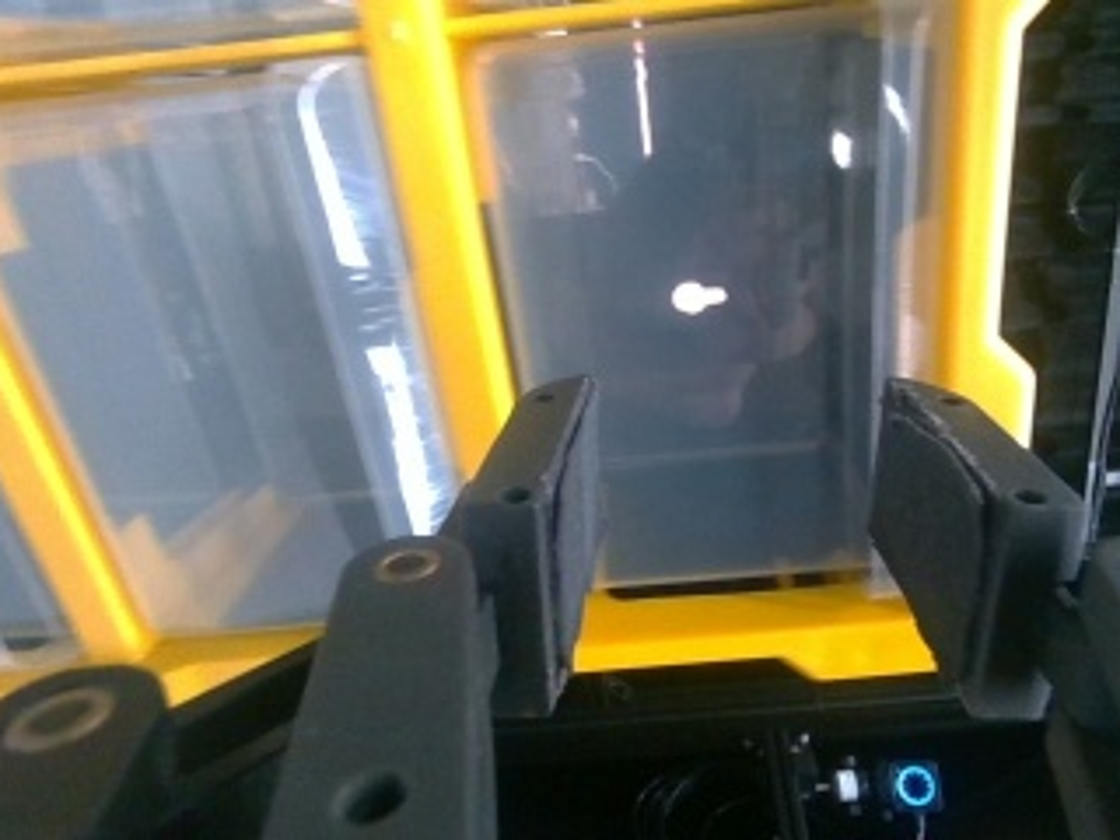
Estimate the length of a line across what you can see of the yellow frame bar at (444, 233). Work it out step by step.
Physical size: about 1.3 cm
Edge pixels: (407, 240), (480, 227)
Size in pixels = sqrt((480 - 407)^2 + (240 - 227)^2) = 74 px
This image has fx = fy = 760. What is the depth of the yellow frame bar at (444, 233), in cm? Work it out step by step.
Depth = focal length * physical size / size in pixels = 760 * 1.3 / 74 = 13.4 cm
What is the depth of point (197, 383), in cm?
15.1
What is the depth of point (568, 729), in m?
1.212
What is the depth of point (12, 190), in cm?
13.6
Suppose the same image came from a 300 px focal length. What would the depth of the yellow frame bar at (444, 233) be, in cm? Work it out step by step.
Depth = focal length * physical size / size in pixels = 300 * 1.3 / 74 = 5.3 cm
